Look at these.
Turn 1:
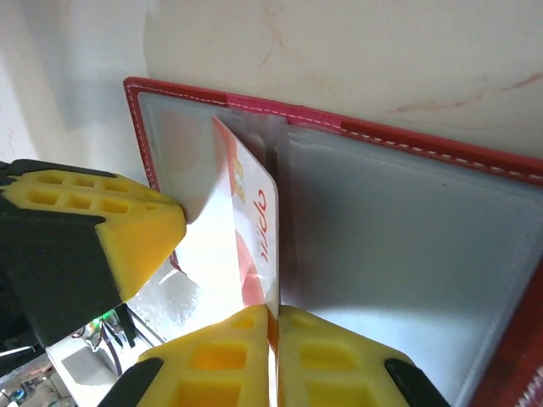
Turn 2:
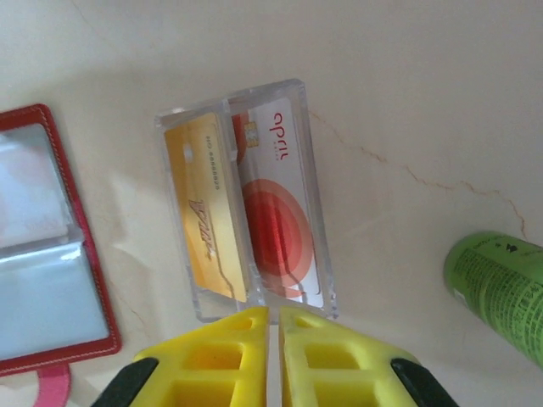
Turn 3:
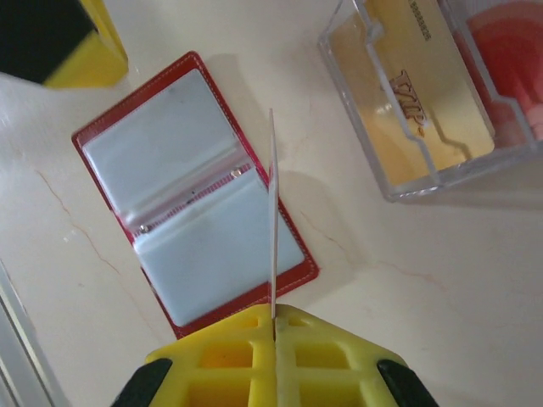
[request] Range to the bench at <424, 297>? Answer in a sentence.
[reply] The picture puts the bench at <424, 297> at a depth of 18.9 centimeters.
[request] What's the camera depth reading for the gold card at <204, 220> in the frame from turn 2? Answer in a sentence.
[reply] From where the picture was taken, the gold card at <204, 220> in the frame from turn 2 is about 16.9 centimeters away.
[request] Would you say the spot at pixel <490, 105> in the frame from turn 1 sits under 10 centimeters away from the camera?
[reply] yes
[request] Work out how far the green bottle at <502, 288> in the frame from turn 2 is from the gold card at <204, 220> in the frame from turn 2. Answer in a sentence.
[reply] The vector from the green bottle at <502, 288> in the frame from turn 2 to the gold card at <204, 220> in the frame from turn 2 has a length of 14.5 centimeters.
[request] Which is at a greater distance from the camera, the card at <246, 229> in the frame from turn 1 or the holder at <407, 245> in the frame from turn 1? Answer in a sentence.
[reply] In terms of distance to the camera, between the card at <246, 229> in the frame from turn 1 and the holder at <407, 245> in the frame from turn 1 the larger belongs to the card.
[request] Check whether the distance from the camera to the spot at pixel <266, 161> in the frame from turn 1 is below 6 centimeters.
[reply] no
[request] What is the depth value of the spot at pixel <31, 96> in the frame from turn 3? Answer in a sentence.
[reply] The z-distance from the camera to the spot at pixel <31, 96> in the frame from turn 3 is 23.3 centimeters.
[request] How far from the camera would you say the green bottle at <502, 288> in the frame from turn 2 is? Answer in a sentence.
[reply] The distance from the camera to the green bottle at <502, 288> in the frame from turn 2 is 15.3 centimeters.
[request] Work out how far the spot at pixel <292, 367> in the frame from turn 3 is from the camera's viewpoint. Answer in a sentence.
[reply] The spot at pixel <292, 367> in the frame from turn 3 is at a depth of 6.1 centimeters.
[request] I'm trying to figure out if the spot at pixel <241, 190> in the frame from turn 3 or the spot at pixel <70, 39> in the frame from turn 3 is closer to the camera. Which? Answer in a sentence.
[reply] Of the spot at pixel <241, 190> in the frame from turn 3 and the spot at pixel <70, 39> in the frame from turn 3, the lower depth value goes to the spot at pixel <70, 39> in the frame from turn 3.
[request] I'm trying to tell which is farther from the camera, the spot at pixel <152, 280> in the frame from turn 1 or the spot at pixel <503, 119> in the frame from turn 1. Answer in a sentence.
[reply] As for the spot at pixel <152, 280> in the frame from turn 1 and the spot at pixel <503, 119> in the frame from turn 1, the farther away is the spot at pixel <152, 280> in the frame from turn 1.
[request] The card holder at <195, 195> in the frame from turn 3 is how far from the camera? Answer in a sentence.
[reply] Relative to the camera, the card holder at <195, 195> in the frame from turn 3 sits at a depth of 20.4 centimeters.
